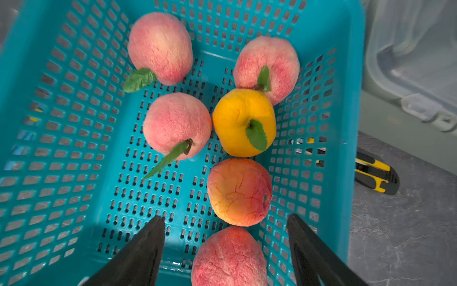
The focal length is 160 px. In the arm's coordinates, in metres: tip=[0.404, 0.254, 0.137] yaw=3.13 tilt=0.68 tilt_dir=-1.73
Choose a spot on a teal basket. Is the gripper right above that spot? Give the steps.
Teal basket: at (61, 123)
Where the gripper would land: (218, 207)
Gap right in the picture: about -0.141 m
Gap up in the picture: about 0.069 m
Picture right, in the arm's axes = (cos(yaw), sin(yaw)) = (cos(3.13), sin(3.13)) = (-1.000, 0.012)
Picture up, in the arm's axes = (-sin(yaw), cos(yaw)) = (-0.012, -1.000)
Move = gap right * picture right + gap up * picture up = -0.141 * (-1.000, 0.012) + 0.069 * (-0.012, -1.000) = (0.140, -0.071) m
Goal = tip + move = (0.404, 0.254) + (0.140, -0.071) = (0.544, 0.183) m
Distance to move = sqrt(0.140^2 + (-0.071)^2) = 0.157 m
Lined up (within 0.02 m)? 0.157 >= 0.02, so no
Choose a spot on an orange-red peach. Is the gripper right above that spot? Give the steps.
Orange-red peach: at (239, 191)
Where the gripper would land: (218, 207)
Gap right in the picture: about 0.019 m
Gap up in the picture: about 0.015 m
Picture right, in the arm's axes = (cos(yaw), sin(yaw)) = (cos(3.13), sin(3.13)) = (-1.000, 0.012)
Picture up, in the arm's axes = (-sin(yaw), cos(yaw)) = (-0.012, -1.000)
Move = gap right * picture right + gap up * picture up = 0.019 * (-1.000, 0.012) + 0.015 * (-0.012, -1.000) = (-0.019, -0.015) m
Goal = tip + move = (0.404, 0.254) + (-0.019, -0.015) = (0.385, 0.239) m
Distance to move = sqrt((-0.019)^2 + (-0.015)^2) = 0.024 m
Lined up (within 0.02 m)? 0.024 >= 0.02, so no
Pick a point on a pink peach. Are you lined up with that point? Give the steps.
Pink peach: at (228, 257)
Where the gripper would land: (218, 207)
Gap right in the picture: about 0.009 m
Gap up in the picture: about -0.040 m
Picture right, in the arm's axes = (cos(yaw), sin(yaw)) = (cos(3.13), sin(3.13)) = (-1.000, 0.012)
Picture up, in the arm's axes = (-sin(yaw), cos(yaw)) = (-0.012, -1.000)
Move = gap right * picture right + gap up * picture up = 0.009 * (-1.000, 0.012) + (-0.040) * (-0.012, -1.000) = (-0.009, 0.040) m
Goal = tip + move = (0.404, 0.254) + (-0.009, 0.040) = (0.395, 0.294) m
Distance to move = sqrt((-0.009)^2 + 0.040^2) = 0.041 m
Lined up (within 0.02 m)? 0.041 >= 0.02, so no
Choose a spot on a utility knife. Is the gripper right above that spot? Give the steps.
Utility knife: at (376, 173)
Where the gripper would land: (218, 207)
Gap right in the picture: about 0.228 m
Gap up in the picture: about 0.033 m
Picture right, in the arm's axes = (cos(yaw), sin(yaw)) = (cos(3.13), sin(3.13)) = (-1.000, 0.012)
Picture up, in the arm's axes = (-sin(yaw), cos(yaw)) = (-0.012, -1.000)
Move = gap right * picture right + gap up * picture up = 0.228 * (-1.000, 0.012) + 0.033 * (-0.012, -1.000) = (-0.228, -0.030) m
Goal = tip + move = (0.404, 0.254) + (-0.228, -0.030) = (0.176, 0.224) m
Distance to move = sqrt((-0.228)^2 + (-0.030)^2) = 0.230 m
Lined up (within 0.02 m)? 0.230 >= 0.02, so no
